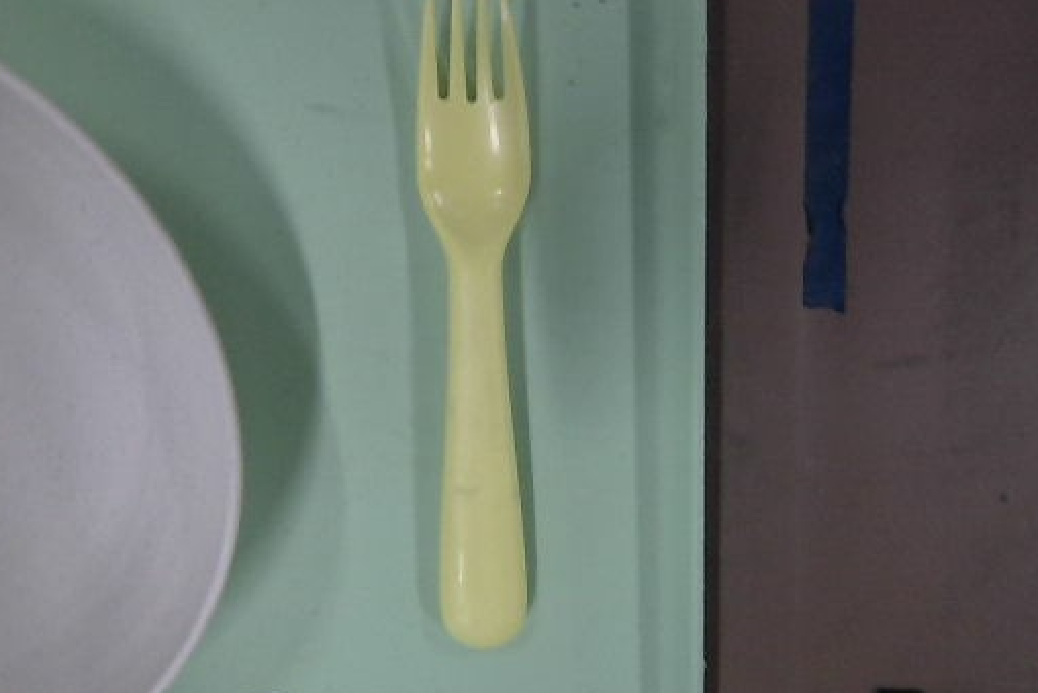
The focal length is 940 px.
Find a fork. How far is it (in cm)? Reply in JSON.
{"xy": [475, 154], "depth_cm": 20.5}
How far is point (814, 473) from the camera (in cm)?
23.6
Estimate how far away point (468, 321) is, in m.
0.217
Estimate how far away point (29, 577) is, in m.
0.237
